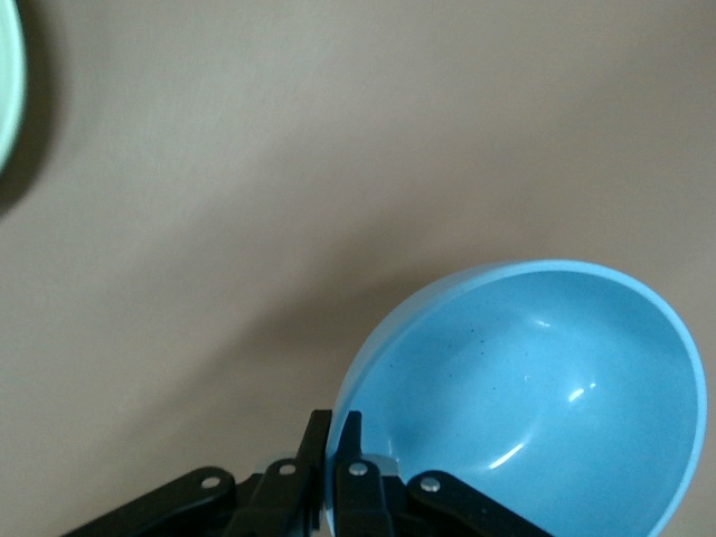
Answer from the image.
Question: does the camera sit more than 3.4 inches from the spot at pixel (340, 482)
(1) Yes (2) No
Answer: (1) Yes

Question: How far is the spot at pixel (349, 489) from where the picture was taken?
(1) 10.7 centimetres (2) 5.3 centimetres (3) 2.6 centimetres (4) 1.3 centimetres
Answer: (1) 10.7 centimetres

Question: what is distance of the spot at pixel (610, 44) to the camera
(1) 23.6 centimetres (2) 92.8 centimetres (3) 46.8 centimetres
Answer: (1) 23.6 centimetres

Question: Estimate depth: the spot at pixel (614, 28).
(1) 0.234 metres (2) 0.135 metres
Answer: (1) 0.234 metres

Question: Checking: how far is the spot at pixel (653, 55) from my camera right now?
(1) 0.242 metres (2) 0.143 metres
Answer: (1) 0.242 metres

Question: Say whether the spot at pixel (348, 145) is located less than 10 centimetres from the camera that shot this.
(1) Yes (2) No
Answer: (2) No

